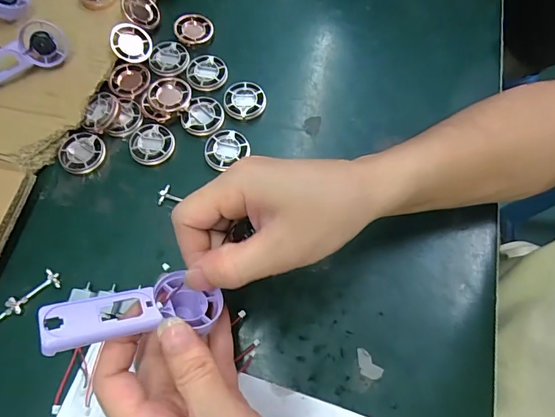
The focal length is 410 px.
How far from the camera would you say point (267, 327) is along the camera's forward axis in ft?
1.02

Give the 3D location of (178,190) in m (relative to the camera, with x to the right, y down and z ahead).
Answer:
(-0.086, -0.016, 0.355)

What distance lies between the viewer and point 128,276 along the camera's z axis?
330mm

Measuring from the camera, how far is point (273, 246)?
213 millimetres

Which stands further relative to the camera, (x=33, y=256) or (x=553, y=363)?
(x=33, y=256)

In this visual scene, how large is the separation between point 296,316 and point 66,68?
319 mm

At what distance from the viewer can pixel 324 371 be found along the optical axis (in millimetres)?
302

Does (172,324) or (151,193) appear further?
(151,193)

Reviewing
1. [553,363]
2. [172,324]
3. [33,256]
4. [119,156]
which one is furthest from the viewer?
[119,156]

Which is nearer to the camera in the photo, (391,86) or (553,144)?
(553,144)

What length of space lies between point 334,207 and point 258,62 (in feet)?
0.79

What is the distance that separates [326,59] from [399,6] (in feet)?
0.38

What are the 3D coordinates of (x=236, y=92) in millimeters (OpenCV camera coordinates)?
(-39, -110, 387)

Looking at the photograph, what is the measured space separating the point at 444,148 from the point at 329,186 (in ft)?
0.30

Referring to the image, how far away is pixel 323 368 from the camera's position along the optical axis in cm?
30.3

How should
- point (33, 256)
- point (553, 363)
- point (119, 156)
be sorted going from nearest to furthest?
point (553, 363), point (33, 256), point (119, 156)

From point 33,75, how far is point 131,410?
13.13 inches

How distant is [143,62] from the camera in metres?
0.40

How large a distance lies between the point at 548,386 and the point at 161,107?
37.0 cm

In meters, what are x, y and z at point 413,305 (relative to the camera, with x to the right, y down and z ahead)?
(0.106, 0.075, 0.320)

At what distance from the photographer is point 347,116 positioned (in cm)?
38.8

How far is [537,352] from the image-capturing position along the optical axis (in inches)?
11.95

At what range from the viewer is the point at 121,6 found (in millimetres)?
408
